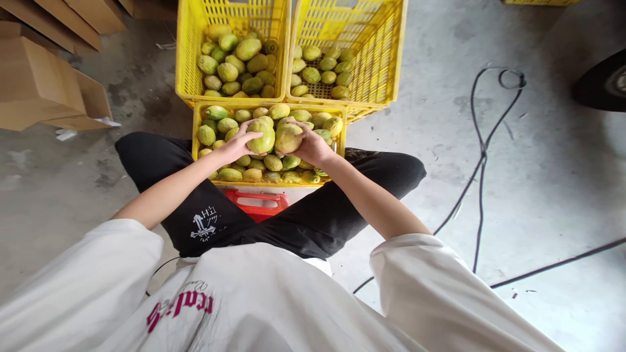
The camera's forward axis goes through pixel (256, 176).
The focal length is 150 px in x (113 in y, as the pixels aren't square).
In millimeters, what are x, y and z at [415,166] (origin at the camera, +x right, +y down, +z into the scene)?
(289, -25, 276)

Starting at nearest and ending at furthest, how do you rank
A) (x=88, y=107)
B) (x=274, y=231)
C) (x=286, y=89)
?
(x=274, y=231) → (x=286, y=89) → (x=88, y=107)

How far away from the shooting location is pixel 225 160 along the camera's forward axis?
1.009ft

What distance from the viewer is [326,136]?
45.6 centimetres

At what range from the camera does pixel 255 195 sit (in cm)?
65.8

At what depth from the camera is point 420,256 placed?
0.627 ft

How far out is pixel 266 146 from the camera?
336 mm

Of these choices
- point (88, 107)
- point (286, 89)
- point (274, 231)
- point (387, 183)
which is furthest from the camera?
point (88, 107)

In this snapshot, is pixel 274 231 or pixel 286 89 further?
pixel 286 89

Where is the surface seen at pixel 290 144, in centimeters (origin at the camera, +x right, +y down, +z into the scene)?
(7.4, -9.2, 33.2)

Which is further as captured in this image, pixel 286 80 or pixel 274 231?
pixel 286 80

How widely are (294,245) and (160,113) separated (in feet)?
2.963

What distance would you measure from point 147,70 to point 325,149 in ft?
3.173

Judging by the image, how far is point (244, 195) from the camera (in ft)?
2.162

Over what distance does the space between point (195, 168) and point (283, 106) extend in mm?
352

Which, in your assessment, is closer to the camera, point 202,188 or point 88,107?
point 202,188

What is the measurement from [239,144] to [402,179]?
1.015 ft

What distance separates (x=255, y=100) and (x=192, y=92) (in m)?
0.262

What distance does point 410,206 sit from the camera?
2.640ft

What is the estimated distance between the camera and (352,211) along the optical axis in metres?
0.306

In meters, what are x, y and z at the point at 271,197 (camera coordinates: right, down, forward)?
(0.067, 0.120, 0.655)

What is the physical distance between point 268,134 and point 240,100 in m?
0.267

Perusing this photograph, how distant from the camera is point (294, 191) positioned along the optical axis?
0.756 meters
